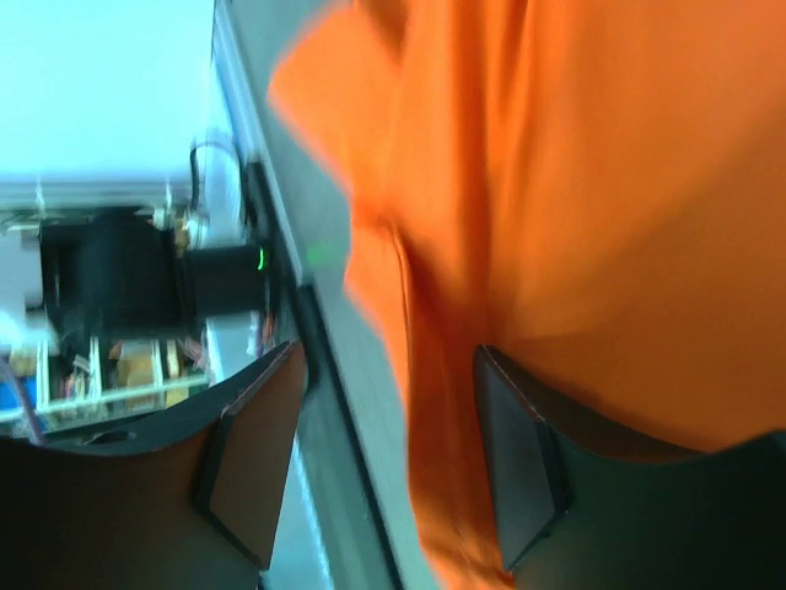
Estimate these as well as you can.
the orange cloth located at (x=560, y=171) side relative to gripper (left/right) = Right.
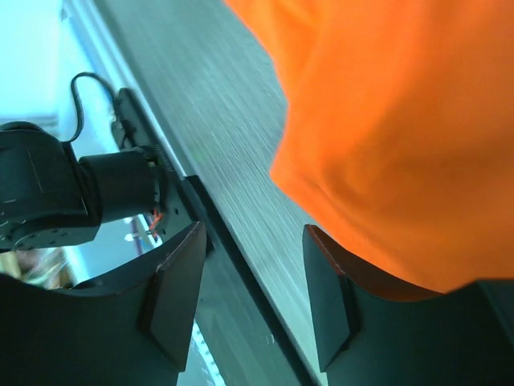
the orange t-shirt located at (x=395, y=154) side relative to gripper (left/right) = Right.
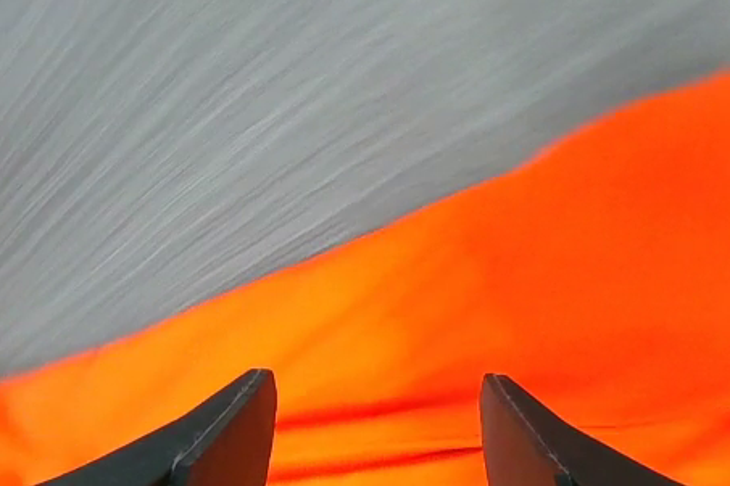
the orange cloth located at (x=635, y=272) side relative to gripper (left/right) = Right.
